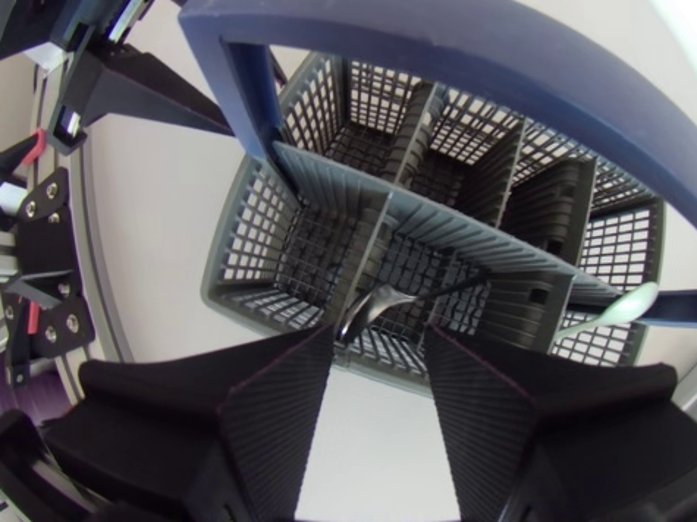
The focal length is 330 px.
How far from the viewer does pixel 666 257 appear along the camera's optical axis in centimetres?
24.7

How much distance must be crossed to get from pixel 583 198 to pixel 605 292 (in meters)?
0.054

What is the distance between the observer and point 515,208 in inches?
8.40

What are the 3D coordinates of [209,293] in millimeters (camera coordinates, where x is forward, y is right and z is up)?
(133, -59, -14)

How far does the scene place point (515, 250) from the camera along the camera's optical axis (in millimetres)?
144

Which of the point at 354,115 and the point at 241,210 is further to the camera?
the point at 354,115

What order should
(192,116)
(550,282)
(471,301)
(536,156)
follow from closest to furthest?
(192,116) < (550,282) < (536,156) < (471,301)

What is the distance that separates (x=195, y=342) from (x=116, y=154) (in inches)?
7.72

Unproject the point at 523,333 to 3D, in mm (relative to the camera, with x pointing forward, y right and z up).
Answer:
(163, 95, -41)

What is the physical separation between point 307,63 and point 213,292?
0.385 feet

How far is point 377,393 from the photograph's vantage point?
0.806 ft

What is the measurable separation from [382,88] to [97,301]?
0.966 feet

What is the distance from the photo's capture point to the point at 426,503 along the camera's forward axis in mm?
240

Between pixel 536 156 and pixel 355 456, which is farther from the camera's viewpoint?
pixel 355 456

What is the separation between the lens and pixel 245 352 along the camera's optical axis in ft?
0.221

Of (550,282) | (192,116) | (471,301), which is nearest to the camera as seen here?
(192,116)

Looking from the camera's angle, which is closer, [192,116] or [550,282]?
[192,116]

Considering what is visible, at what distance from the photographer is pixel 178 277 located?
0.251 metres

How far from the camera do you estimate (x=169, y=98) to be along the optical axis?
0.384 ft

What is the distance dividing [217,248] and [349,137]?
0.504 feet

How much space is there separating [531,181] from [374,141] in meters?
0.121

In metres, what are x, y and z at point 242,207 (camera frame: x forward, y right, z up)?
(0.142, -0.047, 0.023)

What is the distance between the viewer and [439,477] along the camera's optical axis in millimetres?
241
